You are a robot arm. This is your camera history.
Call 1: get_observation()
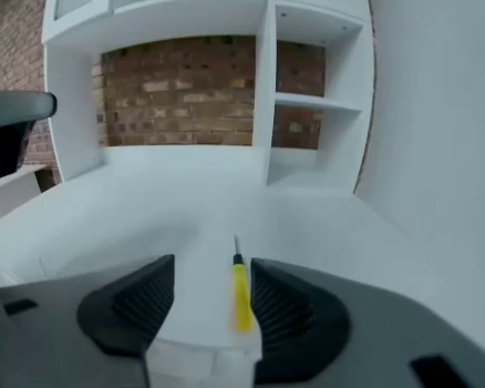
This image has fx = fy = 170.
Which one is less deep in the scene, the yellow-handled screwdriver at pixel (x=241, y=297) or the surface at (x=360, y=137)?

yellow-handled screwdriver at pixel (x=241, y=297)

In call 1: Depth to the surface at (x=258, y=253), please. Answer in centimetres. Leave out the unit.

26.5

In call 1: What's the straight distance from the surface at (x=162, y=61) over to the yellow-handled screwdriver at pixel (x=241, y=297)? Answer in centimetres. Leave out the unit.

80.6

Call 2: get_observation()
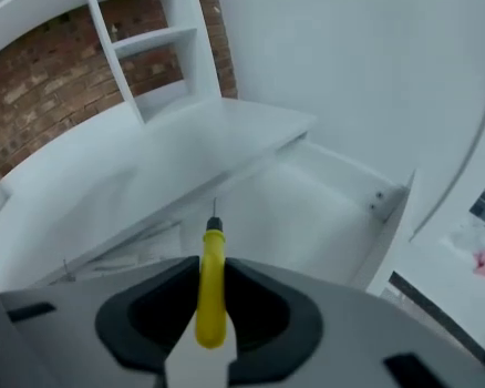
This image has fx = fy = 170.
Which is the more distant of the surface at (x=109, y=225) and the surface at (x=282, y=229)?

surface at (x=282, y=229)

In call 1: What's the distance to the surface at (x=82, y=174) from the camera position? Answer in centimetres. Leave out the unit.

48.9

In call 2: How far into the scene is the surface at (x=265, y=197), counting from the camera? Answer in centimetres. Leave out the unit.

35.4

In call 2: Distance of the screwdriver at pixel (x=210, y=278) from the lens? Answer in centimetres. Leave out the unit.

9.9

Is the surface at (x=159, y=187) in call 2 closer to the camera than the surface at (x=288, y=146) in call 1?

Yes

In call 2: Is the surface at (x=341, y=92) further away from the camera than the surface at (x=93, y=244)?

Yes

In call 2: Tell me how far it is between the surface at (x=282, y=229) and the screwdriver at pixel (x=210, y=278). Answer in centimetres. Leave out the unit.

22.2

